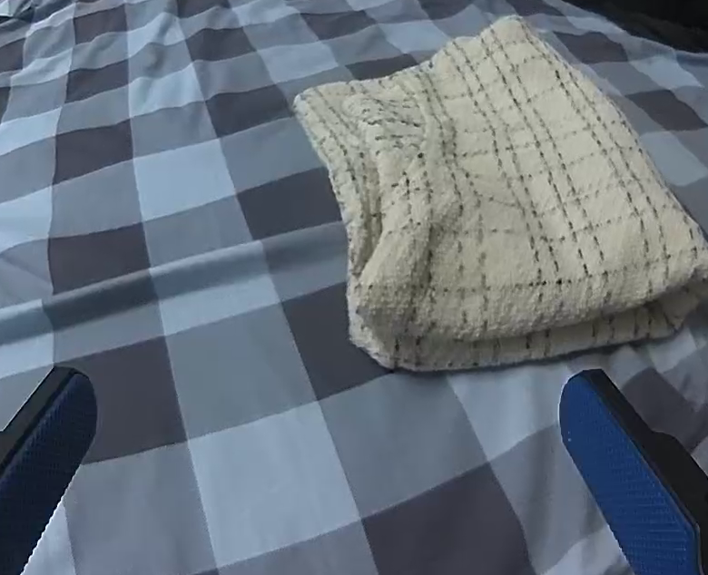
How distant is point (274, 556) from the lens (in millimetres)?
250

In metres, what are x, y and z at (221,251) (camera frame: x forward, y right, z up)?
(0.374, -0.090, 0.024)

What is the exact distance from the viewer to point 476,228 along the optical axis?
308 mm

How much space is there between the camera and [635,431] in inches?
3.58

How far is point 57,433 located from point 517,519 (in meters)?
0.235

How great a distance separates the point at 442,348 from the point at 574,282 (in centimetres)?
8.2

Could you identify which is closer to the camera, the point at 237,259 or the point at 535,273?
the point at 535,273

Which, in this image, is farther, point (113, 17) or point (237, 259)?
point (113, 17)

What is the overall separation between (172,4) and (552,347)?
2.124 ft

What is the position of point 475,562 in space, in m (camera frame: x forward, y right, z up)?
(0.246, 0.059, -0.137)

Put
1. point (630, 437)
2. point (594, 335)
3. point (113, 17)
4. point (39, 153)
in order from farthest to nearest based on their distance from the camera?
point (113, 17) > point (39, 153) > point (594, 335) > point (630, 437)

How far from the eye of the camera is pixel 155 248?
14.95 inches

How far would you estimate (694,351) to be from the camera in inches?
12.65

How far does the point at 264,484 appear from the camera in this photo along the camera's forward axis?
274mm

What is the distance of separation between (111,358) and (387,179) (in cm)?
20.2

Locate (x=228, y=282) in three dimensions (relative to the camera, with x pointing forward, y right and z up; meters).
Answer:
(0.364, -0.083, 0.002)

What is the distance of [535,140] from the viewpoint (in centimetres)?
38.0

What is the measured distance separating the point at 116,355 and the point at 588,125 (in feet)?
1.192

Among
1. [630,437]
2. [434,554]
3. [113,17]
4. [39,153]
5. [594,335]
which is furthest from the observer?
[113,17]

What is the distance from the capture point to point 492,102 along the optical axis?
442 millimetres

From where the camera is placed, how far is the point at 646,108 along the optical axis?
519 millimetres

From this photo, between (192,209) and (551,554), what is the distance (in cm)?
33.7

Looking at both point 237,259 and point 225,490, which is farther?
point 237,259
